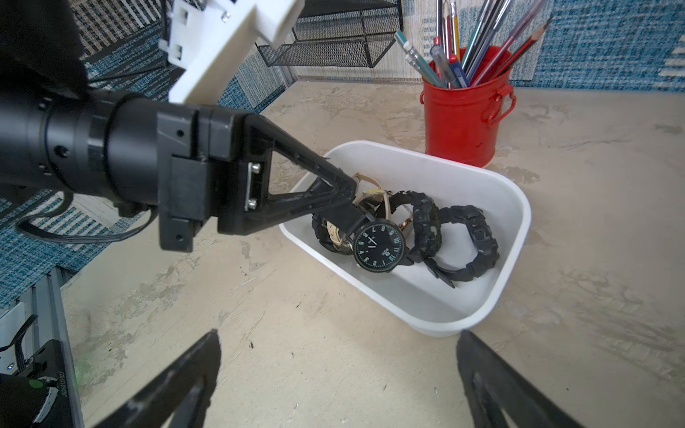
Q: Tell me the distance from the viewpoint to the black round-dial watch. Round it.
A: 8 inches.
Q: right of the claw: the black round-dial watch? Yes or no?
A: Yes.
